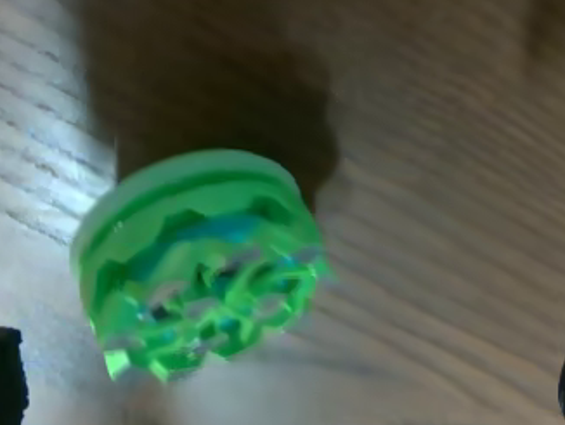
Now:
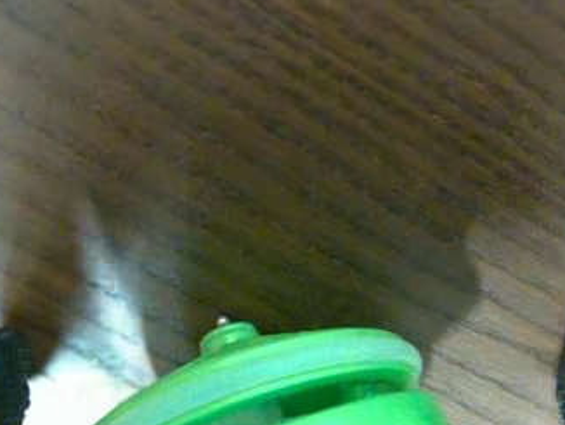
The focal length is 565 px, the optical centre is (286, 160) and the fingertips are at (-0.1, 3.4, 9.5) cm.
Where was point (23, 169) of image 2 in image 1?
[36, 83]
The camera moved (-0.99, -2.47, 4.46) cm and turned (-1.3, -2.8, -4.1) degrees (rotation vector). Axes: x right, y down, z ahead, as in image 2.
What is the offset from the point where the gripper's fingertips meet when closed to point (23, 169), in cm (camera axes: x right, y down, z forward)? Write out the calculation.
Match in image 1: (36, 83)
Lens distortion: small
Without the rotation = (36, 83) rotated by (1.3, 2.8, 4.1) degrees = (74, 55)
Shift in y = 55 - 169 = -114 px
Pixels from centre = 55 - 160 = -105 px
Depth = (focal length × move down - pixels from centre × move ahead) / shift = (565 × (-2.47) - (-105) × 4.46) / (-114) = (-1395.55 - (-468.3)) / (-114) = -927.25 / (-114) = 8.1 cm
Right of the camera = (x - centre x) × depth / focal length = (23 - 286) × 8.1 / 565 = -3.8 cm
Down from the camera = (y - centre y) × depth / focal length = (169 - 160) × 8.1 / 565 = 0.1 cm
Offset = (right, down, depth) - fingertips = (-3.8, 0.1, 8.1) - (-0.1, 3.4, 9.5) = (-3.7, -3.3, -1.4) cm
Is that point where the fingertips would close? no
